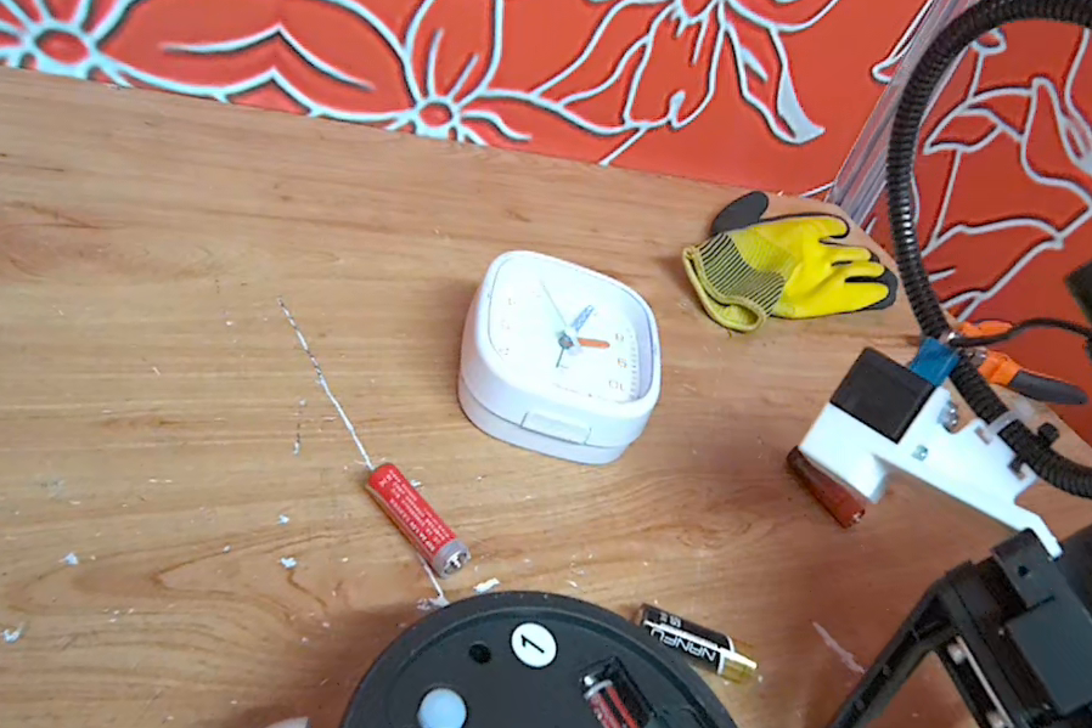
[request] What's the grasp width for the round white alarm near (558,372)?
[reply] 9.3 cm
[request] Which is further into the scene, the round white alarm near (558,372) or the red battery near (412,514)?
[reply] the round white alarm
